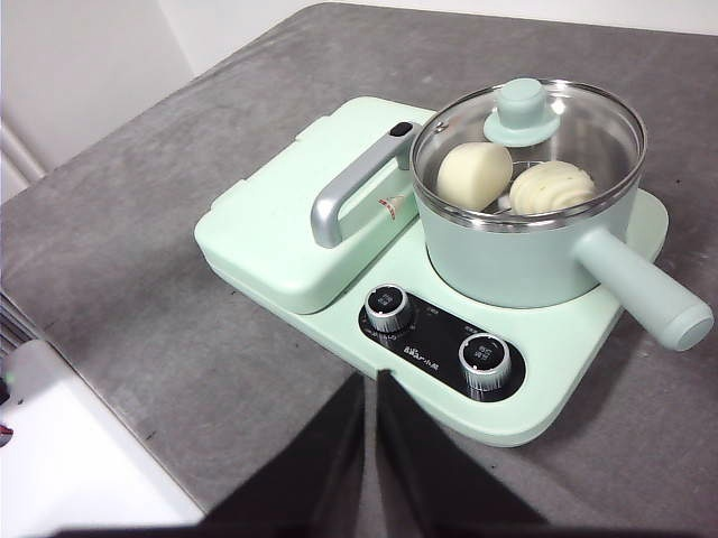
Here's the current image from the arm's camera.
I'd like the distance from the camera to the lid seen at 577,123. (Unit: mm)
The lid seen at 577,123 has a depth from the camera of 376 millimeters.

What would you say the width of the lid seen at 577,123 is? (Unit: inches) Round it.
Edge to edge, the lid seen at 577,123 spans 4 inches.

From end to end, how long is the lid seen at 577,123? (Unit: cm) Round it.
The longest visible dimension of the lid seen at 577,123 is 15 centimeters.

